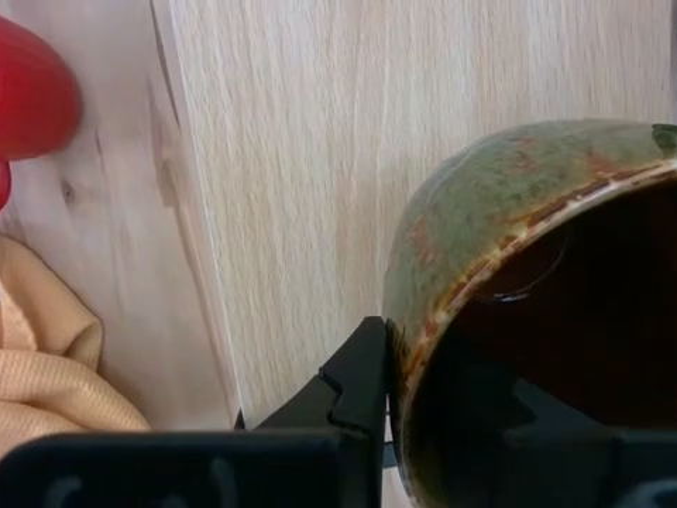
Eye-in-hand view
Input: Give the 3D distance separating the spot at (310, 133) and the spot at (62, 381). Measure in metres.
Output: roughly 0.244 m
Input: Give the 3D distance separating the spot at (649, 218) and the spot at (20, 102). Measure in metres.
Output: roughly 0.292 m
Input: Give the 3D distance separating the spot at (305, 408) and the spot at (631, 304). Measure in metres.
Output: roughly 0.135 m
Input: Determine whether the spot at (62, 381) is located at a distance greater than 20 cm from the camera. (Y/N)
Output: Y
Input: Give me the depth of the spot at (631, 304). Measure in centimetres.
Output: roughly 14.9 cm
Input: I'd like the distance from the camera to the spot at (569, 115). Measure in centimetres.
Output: roughly 18.7 cm
